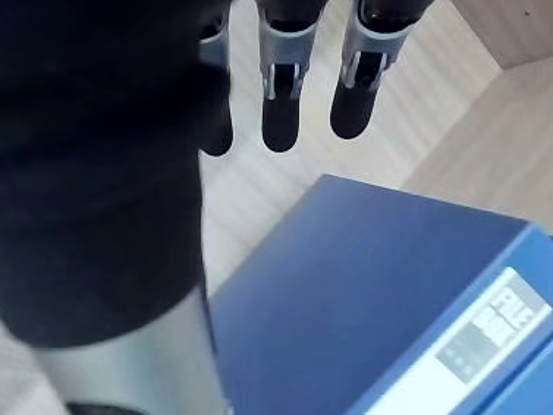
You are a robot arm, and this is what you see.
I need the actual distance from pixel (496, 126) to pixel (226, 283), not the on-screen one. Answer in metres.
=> 0.247m
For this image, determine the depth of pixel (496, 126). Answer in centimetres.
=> 37.4cm
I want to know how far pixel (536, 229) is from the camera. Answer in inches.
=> 6.8in
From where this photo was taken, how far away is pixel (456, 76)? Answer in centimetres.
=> 43.2cm
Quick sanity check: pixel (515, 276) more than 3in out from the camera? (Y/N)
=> Y
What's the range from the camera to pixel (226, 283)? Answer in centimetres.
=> 36.9cm
